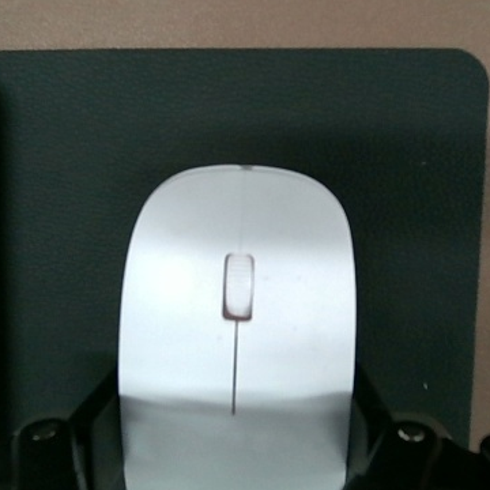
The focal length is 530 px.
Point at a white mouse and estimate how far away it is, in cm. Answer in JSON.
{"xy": [238, 304], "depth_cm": 11.9}
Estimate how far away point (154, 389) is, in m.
0.119
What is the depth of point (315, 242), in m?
0.122
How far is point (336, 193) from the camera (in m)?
0.160
